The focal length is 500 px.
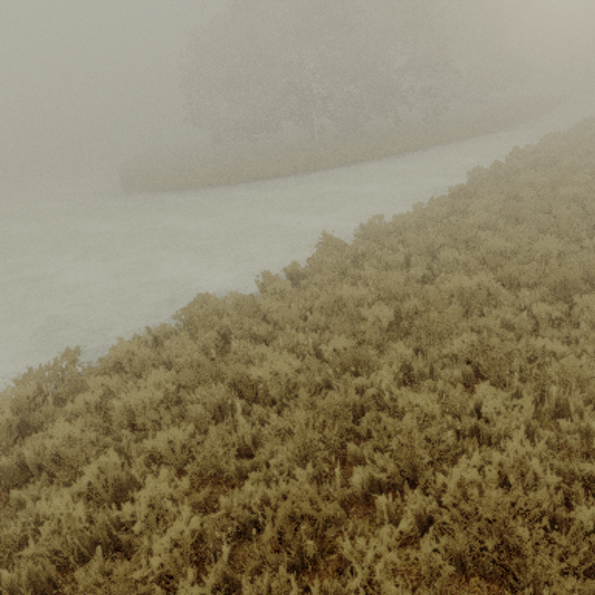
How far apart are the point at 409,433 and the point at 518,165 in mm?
14808

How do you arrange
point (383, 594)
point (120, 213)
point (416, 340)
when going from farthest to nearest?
point (120, 213) → point (416, 340) → point (383, 594)

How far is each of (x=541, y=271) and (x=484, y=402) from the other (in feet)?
12.3

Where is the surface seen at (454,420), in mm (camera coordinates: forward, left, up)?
(5402, -1753, -1349)

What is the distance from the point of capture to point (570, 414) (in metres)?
5.30

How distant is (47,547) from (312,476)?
250 centimetres

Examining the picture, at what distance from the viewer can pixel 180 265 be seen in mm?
15294

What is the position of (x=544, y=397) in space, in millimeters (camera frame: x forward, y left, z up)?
(5756, -2989, -1196)

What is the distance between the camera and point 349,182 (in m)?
23.5

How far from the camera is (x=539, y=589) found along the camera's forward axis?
358 centimetres

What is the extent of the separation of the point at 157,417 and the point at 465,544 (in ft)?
12.2

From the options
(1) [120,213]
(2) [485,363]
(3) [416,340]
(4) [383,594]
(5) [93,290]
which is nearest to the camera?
(4) [383,594]

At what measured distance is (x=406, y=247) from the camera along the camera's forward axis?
1149 cm

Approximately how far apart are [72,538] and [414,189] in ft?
56.9

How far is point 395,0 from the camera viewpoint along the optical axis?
33878mm

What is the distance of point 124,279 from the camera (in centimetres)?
1498

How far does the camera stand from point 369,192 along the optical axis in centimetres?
2060

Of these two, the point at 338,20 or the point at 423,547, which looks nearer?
the point at 423,547

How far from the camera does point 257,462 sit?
17.9 feet

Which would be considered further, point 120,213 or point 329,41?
point 329,41

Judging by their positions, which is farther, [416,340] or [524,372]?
[416,340]

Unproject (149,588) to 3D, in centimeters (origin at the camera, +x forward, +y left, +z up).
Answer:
(430, 116, -232)
